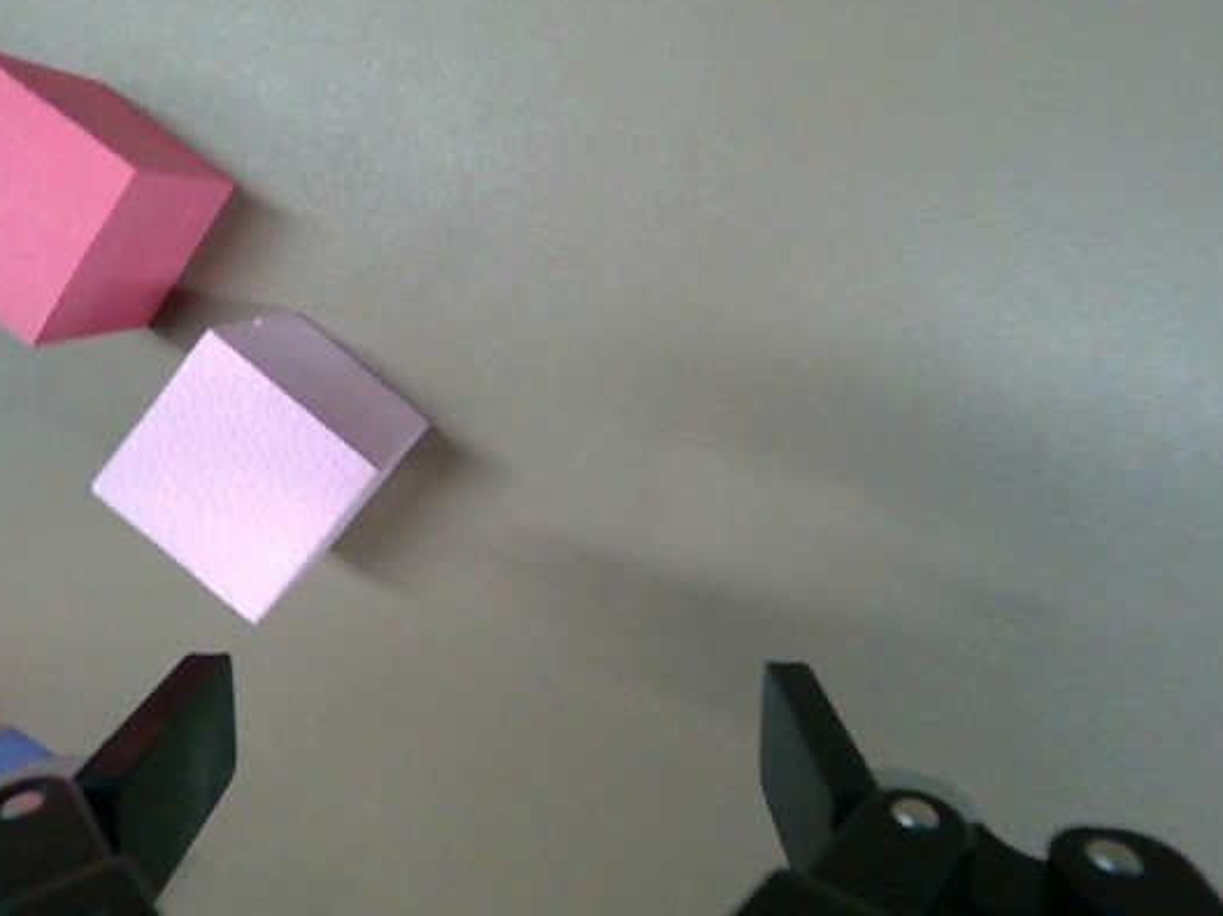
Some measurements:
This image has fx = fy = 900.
Would you say the pale pink block seen at (259, 466) is wider than 9 centimetres? Reply YES or NO.
NO
What's the length of the vector from the pale pink block seen at (259, 466) to the red block seen at (40, 191)? [centimetres]
9.6
the depth at the red block seen at (40, 191)? [centimetres]
24.4
What depth does the camera see the pale pink block seen at (259, 466) at? [centimetres]
24.8
